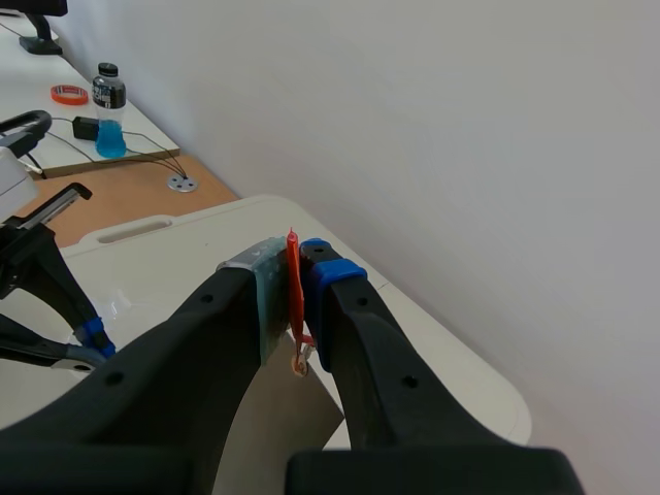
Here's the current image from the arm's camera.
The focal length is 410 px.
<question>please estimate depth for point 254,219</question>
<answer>Somewhere near 66.3 centimetres.</answer>
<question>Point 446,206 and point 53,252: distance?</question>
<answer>It comes to 58.1 centimetres.</answer>
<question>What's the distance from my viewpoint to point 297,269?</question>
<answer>Depth: 11.8 centimetres.</answer>
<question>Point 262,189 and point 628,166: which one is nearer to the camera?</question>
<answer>I'd say point 628,166.</answer>
